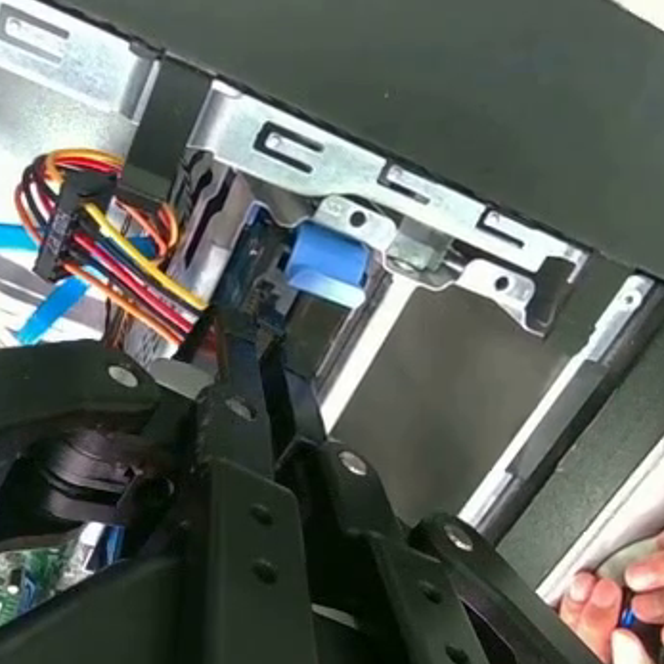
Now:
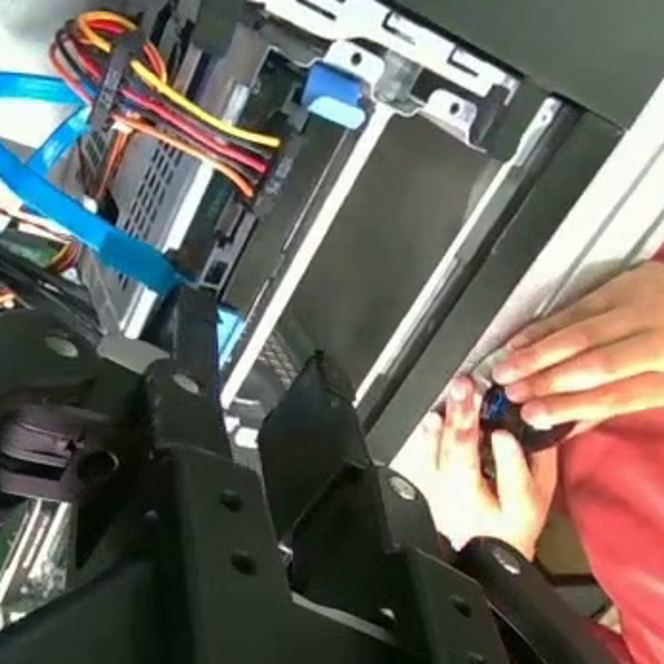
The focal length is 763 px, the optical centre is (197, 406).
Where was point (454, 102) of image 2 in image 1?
[501, 275]
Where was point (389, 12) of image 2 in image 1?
[386, 164]
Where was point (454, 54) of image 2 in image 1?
[486, 218]
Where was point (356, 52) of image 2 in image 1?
[357, 211]
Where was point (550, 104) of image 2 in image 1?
[636, 283]
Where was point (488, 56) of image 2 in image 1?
[534, 222]
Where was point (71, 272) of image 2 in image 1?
hidden
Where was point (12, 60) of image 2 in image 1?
hidden
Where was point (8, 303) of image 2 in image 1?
hidden
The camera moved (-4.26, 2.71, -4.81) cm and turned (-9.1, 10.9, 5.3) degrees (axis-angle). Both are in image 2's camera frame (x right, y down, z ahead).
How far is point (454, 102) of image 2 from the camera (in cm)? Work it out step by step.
Same point in image 1: (501, 275)
Lens distortion: small
Without the rotation = (501, 275) rotated by (9.1, -10.9, -5.3) degrees = (333, 135)
Disparity in x = 333 - 454 = -121 px
Pixels from centre = 333 - 197 = 136 px
Depth = (focal length × move right - pixels from centre × move ahead) / disparity = (763 × (-4.26) - 136 × (-4.81)) / (-121) = (-3250.38 - (-654.16)) / (-121) = -2596.22 / (-121) = 21.5 cm
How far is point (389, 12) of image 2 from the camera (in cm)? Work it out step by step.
Same point in image 1: (386, 164)
Lens distortion: small
Without the rotation = (386, 164) rotated by (9.1, -10.9, -5.3) degrees = (215, 20)
Disparity in x = 215 - 389 = -174 px
Pixels from centre = 215 - 197 = 18 px
Depth = (focal length × move right - pixels from centre × move ahead) / disparity = (763 × (-4.26) - 18 × (-4.81)) / (-174) = (-3250.38 - (-86.58)) / (-174) = -3163.8 / (-174) = 18.2 cm
